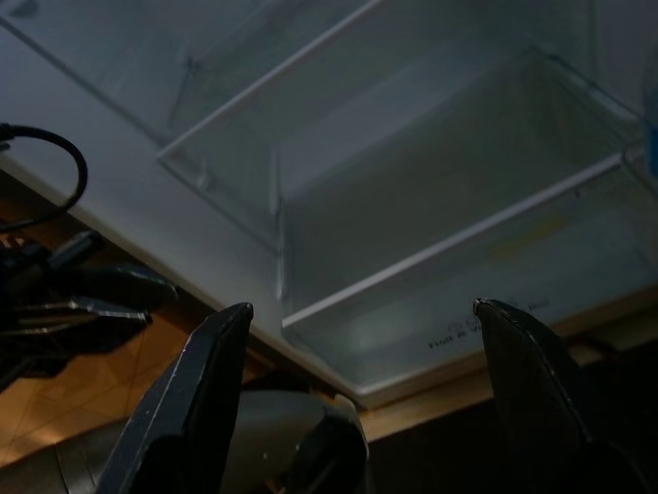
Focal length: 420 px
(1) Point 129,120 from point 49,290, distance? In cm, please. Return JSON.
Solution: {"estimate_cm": 29.2}
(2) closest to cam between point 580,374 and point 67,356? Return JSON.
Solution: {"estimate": "point 580,374"}
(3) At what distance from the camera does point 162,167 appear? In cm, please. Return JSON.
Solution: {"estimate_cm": 47.5}
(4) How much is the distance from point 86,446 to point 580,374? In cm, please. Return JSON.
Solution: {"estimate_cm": 35.0}
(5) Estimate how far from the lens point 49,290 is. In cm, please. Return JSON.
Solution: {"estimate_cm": 23.4}
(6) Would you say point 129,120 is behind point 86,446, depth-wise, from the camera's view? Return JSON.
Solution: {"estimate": true}
